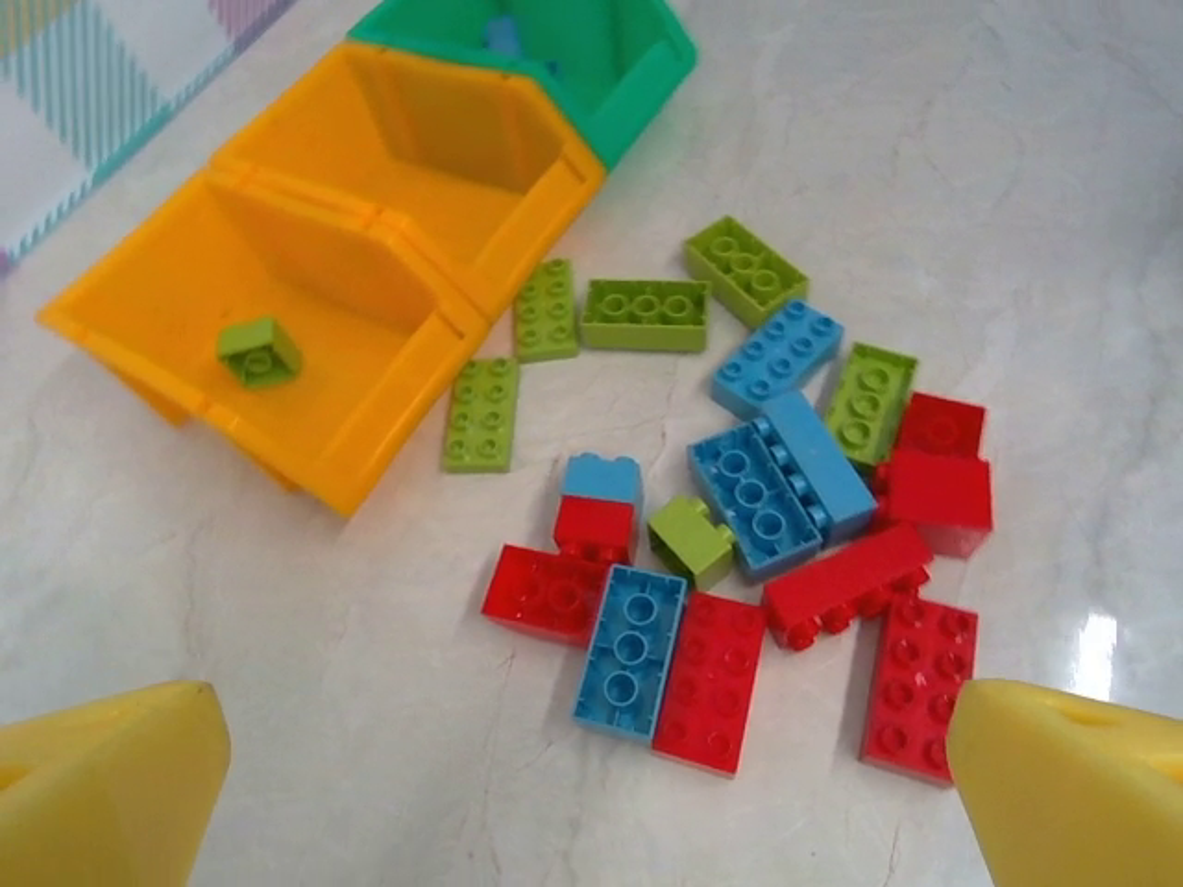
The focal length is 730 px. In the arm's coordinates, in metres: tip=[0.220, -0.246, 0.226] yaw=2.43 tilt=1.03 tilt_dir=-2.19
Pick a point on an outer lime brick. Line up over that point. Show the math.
Outer lime brick: pixel (745, 268)
Where the gripper would land: (667, 844)
Error right in the image ~ 0.061 m
Error up in the image ~ 0.268 m
Image right, in the arm's axes = (cos(yaw), sin(yaw)) = (cos(2.43), sin(2.43)) = (-0.757, 0.653)
Image up, in the arm's axes = (-sin(yaw), cos(yaw)) = (-0.653, -0.757)
Move = error right * image right + error up * image up = 0.061 * (-0.757, 0.653) + 0.268 * (-0.653, -0.757) = (-0.221, -0.163) m
Goal = tip + move = (0.220, -0.246) + (-0.221, -0.163) = (-0.001, -0.409) m
Length of the move = sqrt((-0.221)**2 + (-0.163)**2) = 0.275 m
Lined up to begin with (within 0.02 m)? 0.275 >= 0.02, so no
